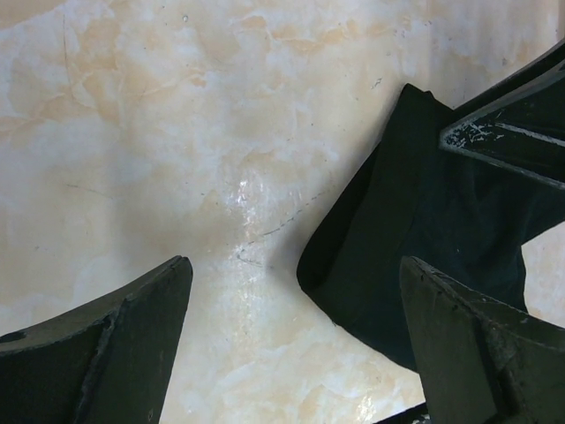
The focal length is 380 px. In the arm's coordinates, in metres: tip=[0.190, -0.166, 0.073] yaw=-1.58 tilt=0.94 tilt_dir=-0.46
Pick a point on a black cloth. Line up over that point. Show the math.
Black cloth: at (431, 205)
Going straight down, the gripper lands at: (234, 243)
Gap right in the picture ~ 0.141 m
Gap up in the picture ~ 0.018 m
Picture right, in the arm's axes = (cos(yaw), sin(yaw)) = (cos(-1.58), sin(-1.58)) = (-0.009, -1.000)
Picture up, in the arm's axes = (-sin(yaw), cos(yaw)) = (1.000, -0.009)
Move = gap right * picture right + gap up * picture up = 0.141 * (-0.009, -1.000) + 0.018 * (1.000, -0.009) = (0.017, -0.141) m
Target = tip + move = (0.190, -0.166) + (0.017, -0.141) = (0.207, -0.307) m
Length of the move = sqrt(0.017**2 + (-0.141)**2) = 0.142 m
Lined up before moving (within 0.02 m)? 0.142 >= 0.02, so no
